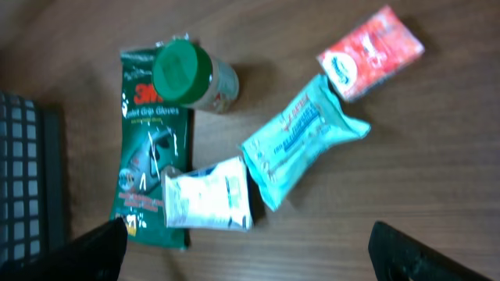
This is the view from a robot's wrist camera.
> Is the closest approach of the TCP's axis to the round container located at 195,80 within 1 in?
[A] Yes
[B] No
[B] No
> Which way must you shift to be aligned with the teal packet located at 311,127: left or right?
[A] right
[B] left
[A] right
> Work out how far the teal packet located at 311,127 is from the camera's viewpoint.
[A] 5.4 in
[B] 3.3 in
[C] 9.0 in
[C] 9.0 in
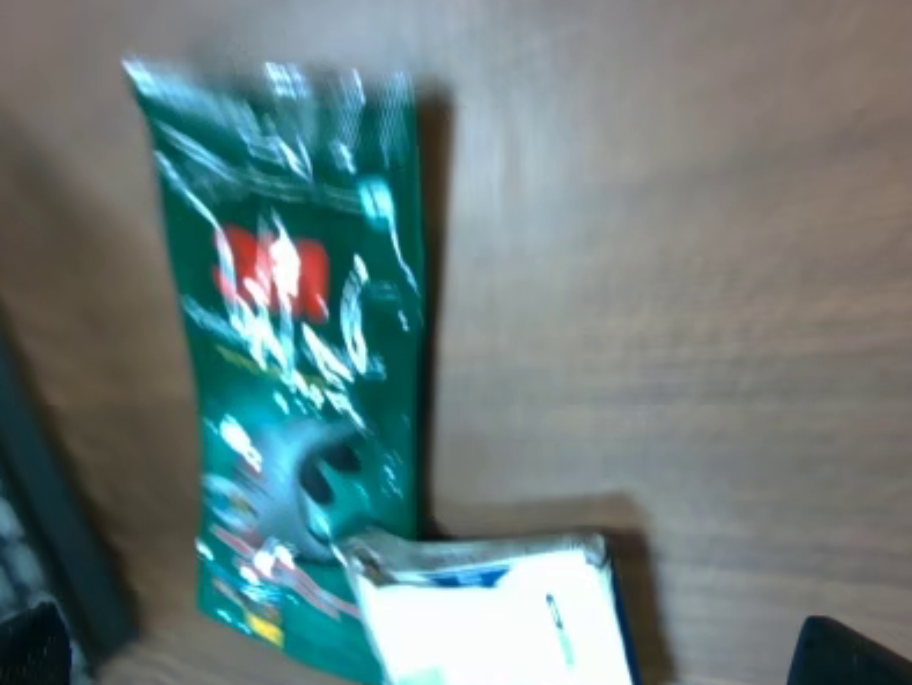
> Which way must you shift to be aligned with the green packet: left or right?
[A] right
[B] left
[B] left
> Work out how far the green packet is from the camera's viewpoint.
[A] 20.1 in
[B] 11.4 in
[B] 11.4 in
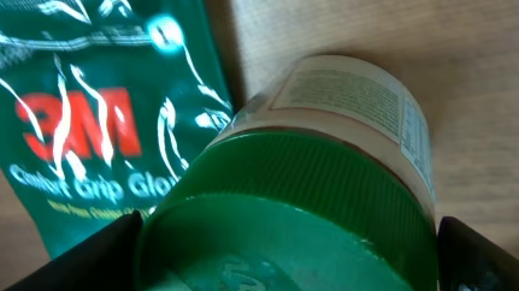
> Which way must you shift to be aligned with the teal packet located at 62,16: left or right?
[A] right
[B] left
[B] left
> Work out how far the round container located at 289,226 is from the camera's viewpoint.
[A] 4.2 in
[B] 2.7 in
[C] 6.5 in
[B] 2.7 in
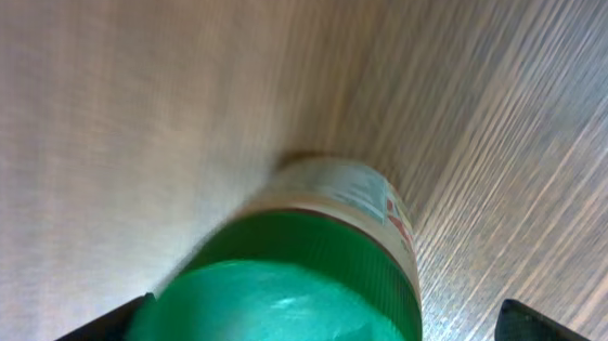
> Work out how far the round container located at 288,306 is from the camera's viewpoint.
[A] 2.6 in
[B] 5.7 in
[A] 2.6 in
